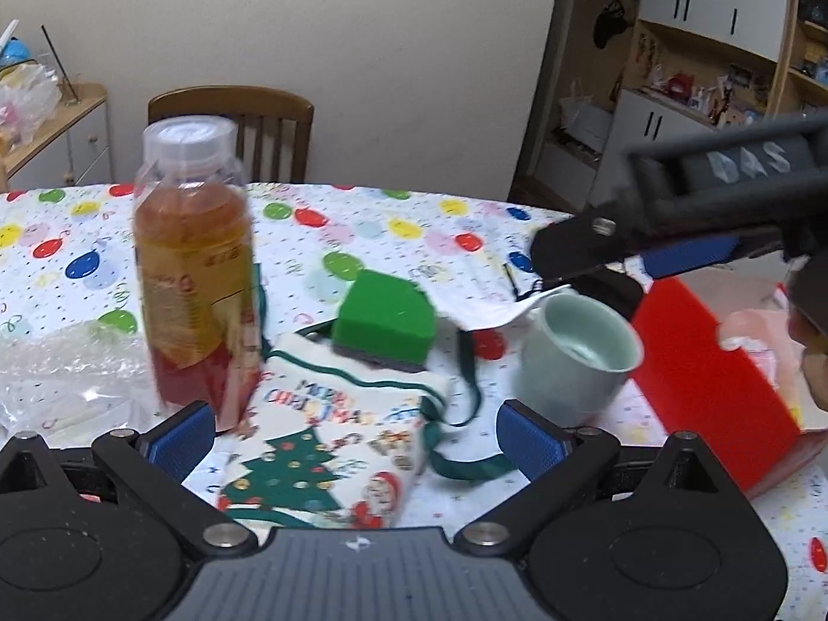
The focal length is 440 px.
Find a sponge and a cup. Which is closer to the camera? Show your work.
Sponge: at (385, 319), depth ~ 29.6 cm
Cup: at (575, 373), depth ~ 25.6 cm
Compare the depths: 25.6 < 29.6
Answer: cup
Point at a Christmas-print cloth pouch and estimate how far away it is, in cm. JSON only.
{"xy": [329, 450], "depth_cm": 23.1}
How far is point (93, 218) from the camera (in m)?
0.452
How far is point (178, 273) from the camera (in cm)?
19.1
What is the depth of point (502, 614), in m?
0.041
